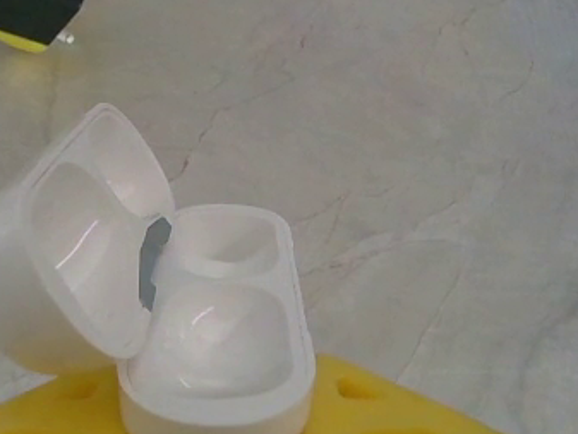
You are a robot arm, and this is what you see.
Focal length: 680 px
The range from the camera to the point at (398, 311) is 13 inches.
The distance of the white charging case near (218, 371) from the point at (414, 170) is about 13 inches.
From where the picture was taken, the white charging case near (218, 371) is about 3 inches away.
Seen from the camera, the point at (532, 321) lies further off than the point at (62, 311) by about 11 inches.
